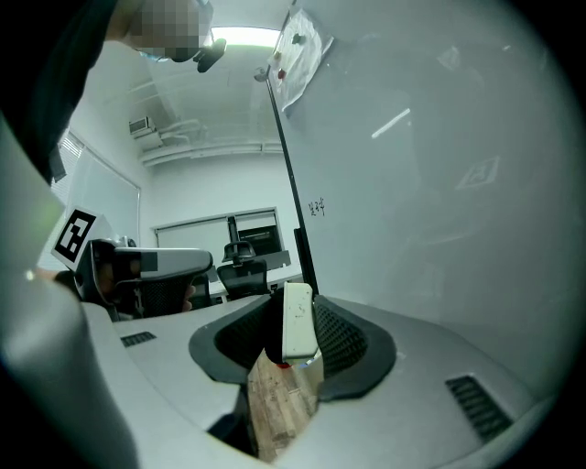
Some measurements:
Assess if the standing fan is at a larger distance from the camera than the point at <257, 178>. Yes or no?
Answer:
I can't tell, because I don't see any standing fan.
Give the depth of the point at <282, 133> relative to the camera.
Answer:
about 0.30 m
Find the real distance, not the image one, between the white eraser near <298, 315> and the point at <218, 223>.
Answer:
about 2.44 m
